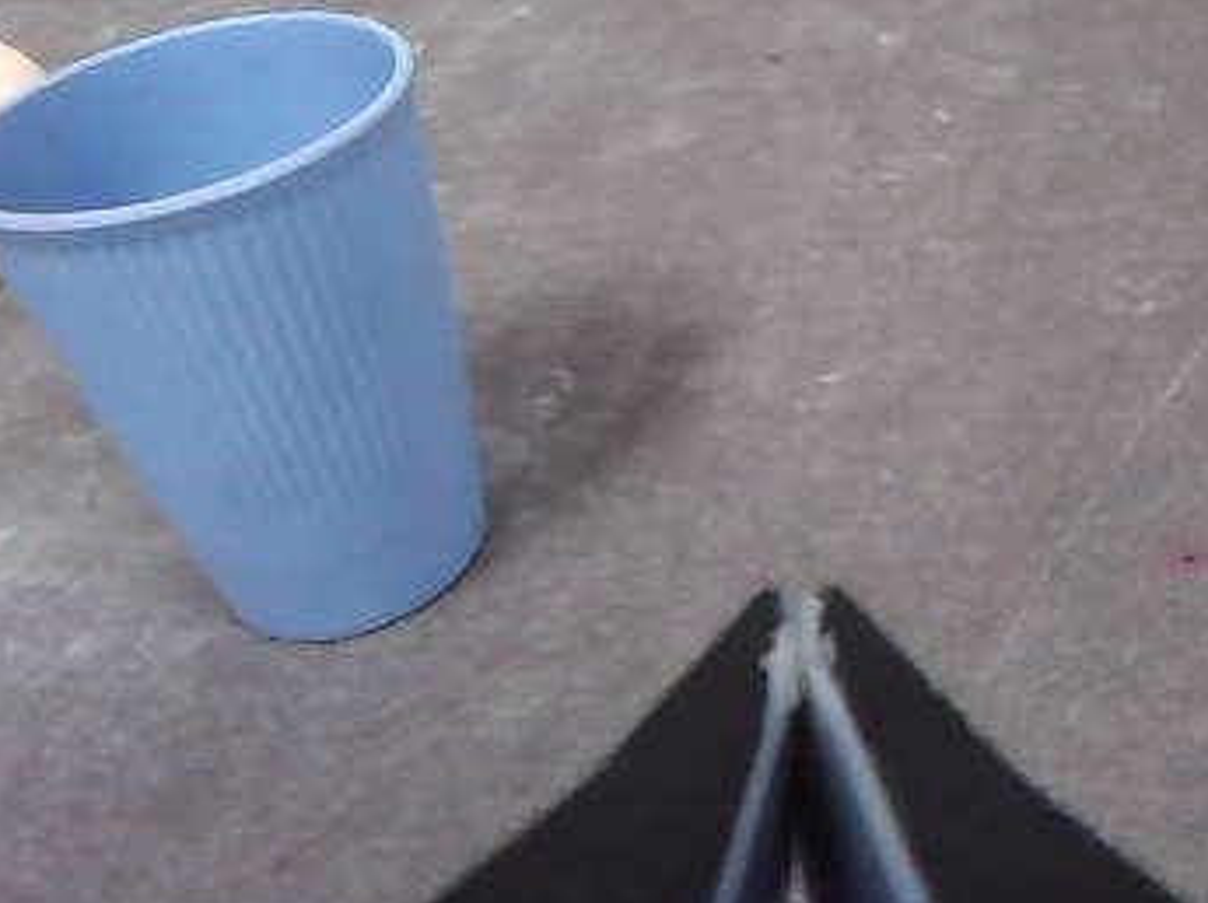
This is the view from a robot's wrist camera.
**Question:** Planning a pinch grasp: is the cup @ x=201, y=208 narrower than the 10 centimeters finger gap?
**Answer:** Yes

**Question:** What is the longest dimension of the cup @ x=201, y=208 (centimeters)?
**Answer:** around 12 centimeters

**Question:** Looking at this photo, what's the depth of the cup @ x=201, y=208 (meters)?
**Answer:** I'd estimate 0.26 meters.

